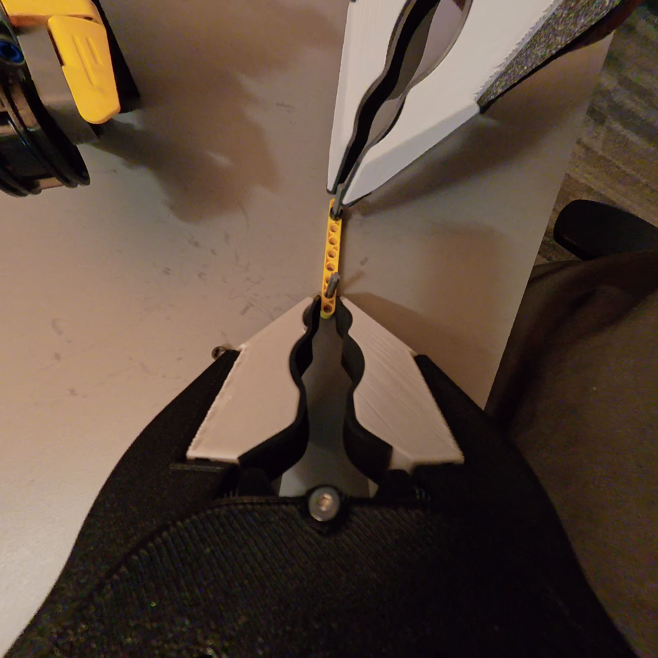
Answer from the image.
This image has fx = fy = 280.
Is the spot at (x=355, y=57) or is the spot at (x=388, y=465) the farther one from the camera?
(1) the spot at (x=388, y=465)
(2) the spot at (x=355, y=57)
(2) the spot at (x=355, y=57)
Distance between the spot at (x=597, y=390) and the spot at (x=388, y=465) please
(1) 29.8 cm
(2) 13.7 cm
(2) 13.7 cm
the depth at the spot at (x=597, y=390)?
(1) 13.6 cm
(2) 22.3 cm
(1) 13.6 cm
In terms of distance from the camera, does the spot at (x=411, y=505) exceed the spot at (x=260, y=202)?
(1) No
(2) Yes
(1) No
